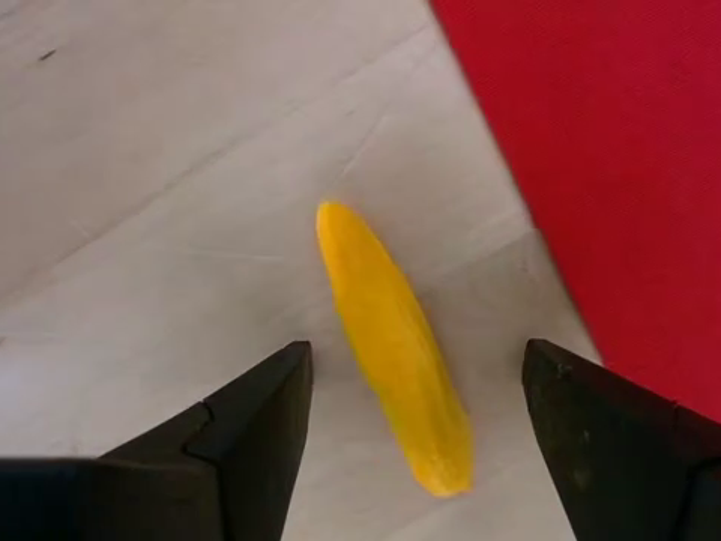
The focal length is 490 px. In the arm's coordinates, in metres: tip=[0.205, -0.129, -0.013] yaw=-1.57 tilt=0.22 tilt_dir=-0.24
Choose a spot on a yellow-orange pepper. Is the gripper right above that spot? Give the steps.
Yellow-orange pepper: pixel (389, 344)
Going straight down, the gripper lands at: (405, 360)
Error right in the image ≈ -0.005 m
Error up in the image ≈ 0.007 m
Image right, in the arm's axes = (cos(yaw), sin(yaw)) = (cos(-1.57), sin(-1.57)) = (0.001, -1.000)
Image up, in the arm's axes = (-sin(yaw), cos(yaw)) = (1.000, 0.001)
Move = error right * image right + error up * image up = -0.005 * (0.001, -1.000) + 0.007 * (1.000, 0.001) = (0.007, 0.005) m
New position = tip + move = (0.205, -0.129) + (0.007, 0.005) = (0.212, -0.124) m
Distance to move = sqrt(0.007^2 + 0.005^2) = 0.009 m
Lined up (within 0.02 m)? 0.009 < 0.02, so yes
